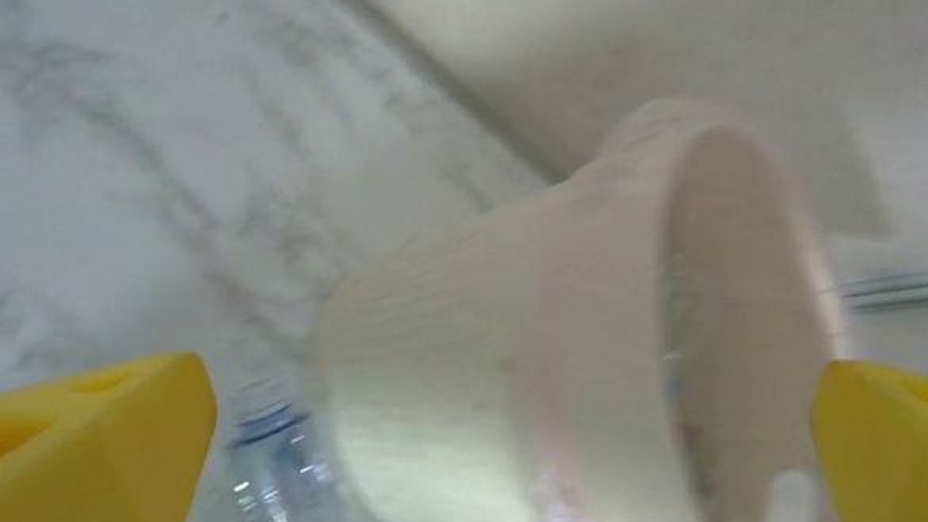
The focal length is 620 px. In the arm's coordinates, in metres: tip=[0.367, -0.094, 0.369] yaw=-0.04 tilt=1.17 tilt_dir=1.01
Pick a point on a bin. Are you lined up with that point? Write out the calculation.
Bin: pixel (524, 372)
Spot straight below the gripper: left of the picture
Gap right in the picture ≈ 0.147 m
Gap up in the picture ≈ 0.028 m
Picture right, in the arm's axes = (cos(yaw), sin(yaw)) = (cos(-0.04), sin(-0.04)) = (0.999, -0.040)
Picture up, in the arm's axes = (-sin(yaw), cos(yaw)) = (0.040, 0.999)
Move = gap right * picture right + gap up * picture up = 0.147 * (0.999, -0.040) + 0.028 * (0.040, 0.999) = (0.148, 0.022) m
Target = tip + move = (0.367, -0.094) + (0.148, 0.022) = (0.515, -0.072) m
Distance to move = sqrt(0.148^2 + 0.022^2) = 0.150 m
Lined up (within 0.02 m)? 0.150 >= 0.02, so no
